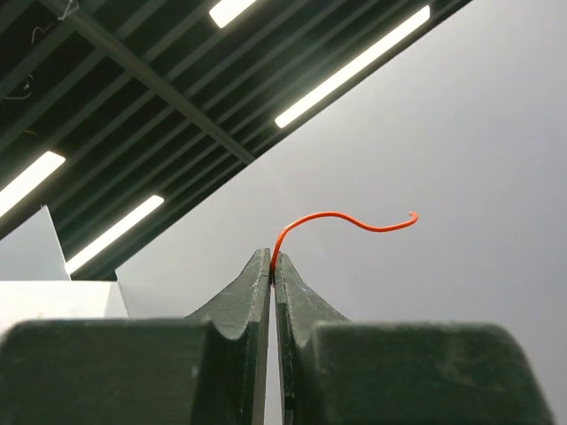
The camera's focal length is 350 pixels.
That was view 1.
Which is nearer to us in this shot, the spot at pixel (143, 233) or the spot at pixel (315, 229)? the spot at pixel (315, 229)
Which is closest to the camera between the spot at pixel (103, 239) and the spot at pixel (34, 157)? the spot at pixel (34, 157)
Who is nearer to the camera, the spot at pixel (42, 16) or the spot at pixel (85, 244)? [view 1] the spot at pixel (42, 16)
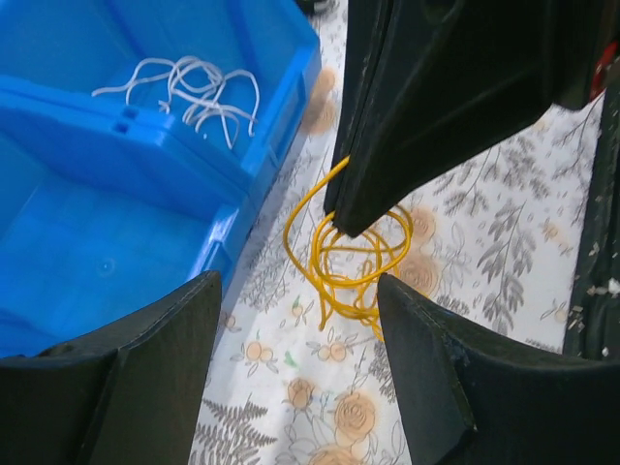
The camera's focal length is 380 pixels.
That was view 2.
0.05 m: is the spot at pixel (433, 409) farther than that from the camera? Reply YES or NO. YES
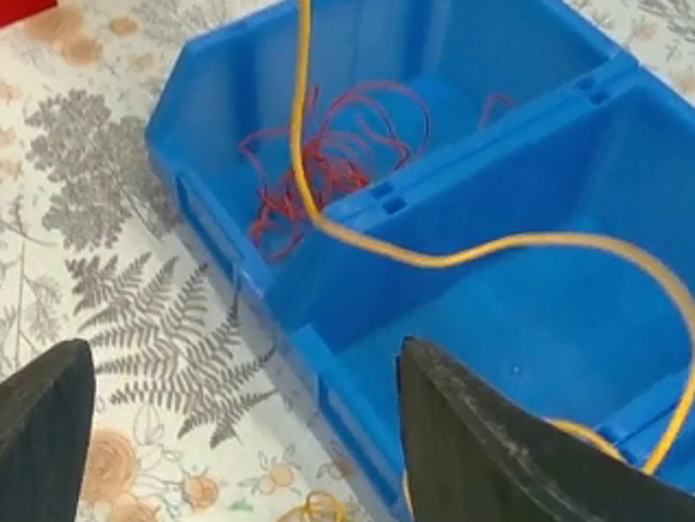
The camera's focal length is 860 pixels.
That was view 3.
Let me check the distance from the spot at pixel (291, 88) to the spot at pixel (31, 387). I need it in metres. 0.45 m
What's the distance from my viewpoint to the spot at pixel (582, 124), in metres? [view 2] 0.31 m
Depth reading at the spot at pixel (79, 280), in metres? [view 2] 0.31 m
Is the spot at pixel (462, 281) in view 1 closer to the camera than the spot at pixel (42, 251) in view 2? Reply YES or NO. NO
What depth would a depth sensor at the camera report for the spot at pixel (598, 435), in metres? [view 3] 0.37 m
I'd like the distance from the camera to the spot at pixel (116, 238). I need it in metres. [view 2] 0.32 m
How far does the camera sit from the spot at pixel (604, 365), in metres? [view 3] 0.50 m
